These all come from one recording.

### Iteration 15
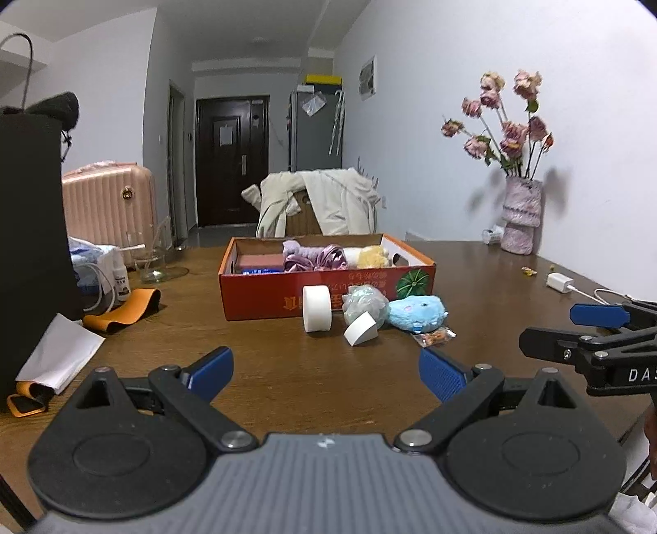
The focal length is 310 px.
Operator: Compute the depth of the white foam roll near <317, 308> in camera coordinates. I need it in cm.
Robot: It's roughly 38 cm from the lens.
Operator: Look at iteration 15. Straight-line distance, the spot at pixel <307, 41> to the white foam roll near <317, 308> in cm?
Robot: Just about 413 cm.

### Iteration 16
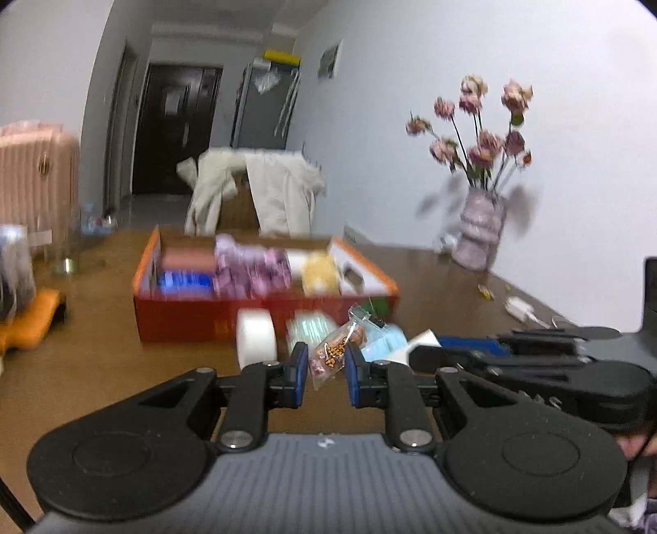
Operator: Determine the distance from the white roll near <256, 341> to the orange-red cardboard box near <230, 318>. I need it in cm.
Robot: Roughly 6 cm in a straight line.
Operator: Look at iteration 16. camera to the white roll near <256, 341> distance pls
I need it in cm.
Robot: I'd say 28 cm.
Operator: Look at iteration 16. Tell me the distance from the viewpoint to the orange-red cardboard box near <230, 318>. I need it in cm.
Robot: Looks like 32 cm.
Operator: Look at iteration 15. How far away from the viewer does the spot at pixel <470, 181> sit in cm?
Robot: About 118 cm from the camera.
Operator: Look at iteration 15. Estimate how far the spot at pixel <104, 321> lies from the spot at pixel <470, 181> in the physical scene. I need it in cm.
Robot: It's about 133 cm.
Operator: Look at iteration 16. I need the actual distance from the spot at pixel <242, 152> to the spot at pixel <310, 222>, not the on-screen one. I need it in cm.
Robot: approx 41 cm
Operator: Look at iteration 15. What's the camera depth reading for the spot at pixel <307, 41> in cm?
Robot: About 313 cm.
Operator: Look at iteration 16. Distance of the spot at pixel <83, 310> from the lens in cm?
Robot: About 31 cm.
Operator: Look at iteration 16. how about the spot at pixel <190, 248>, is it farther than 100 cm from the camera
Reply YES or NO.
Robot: NO
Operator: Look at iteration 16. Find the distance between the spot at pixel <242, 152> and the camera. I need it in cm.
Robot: Roughly 115 cm.
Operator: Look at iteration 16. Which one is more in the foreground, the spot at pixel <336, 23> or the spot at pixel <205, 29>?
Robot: The spot at pixel <336, 23> is nearer the lens.
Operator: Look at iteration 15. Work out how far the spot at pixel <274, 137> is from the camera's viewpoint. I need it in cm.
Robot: The spot at pixel <274, 137> sits about 447 cm away.
